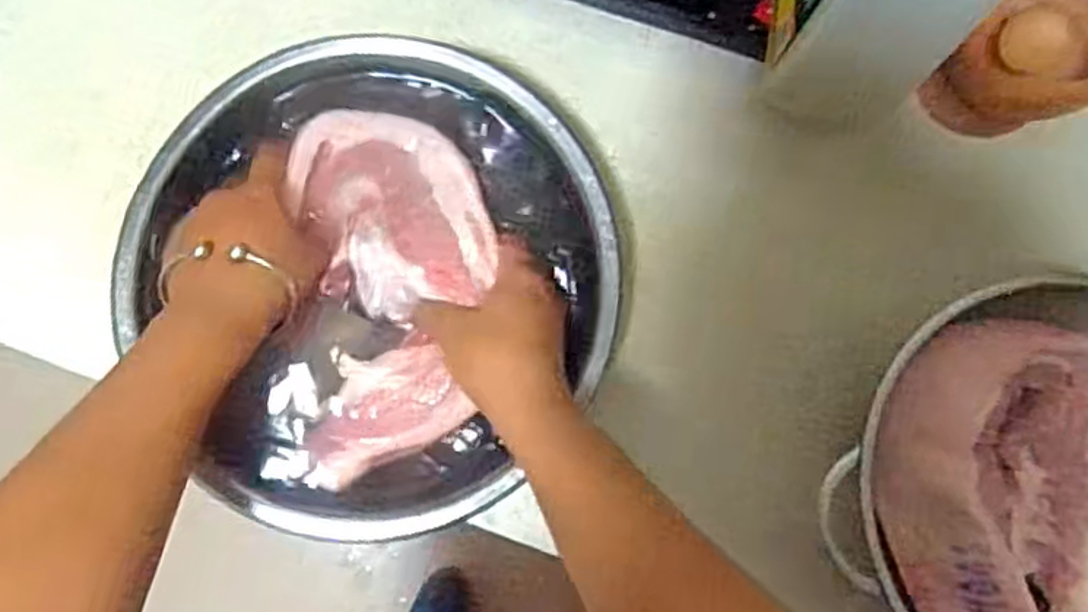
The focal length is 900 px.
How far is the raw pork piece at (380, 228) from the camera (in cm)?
55.2
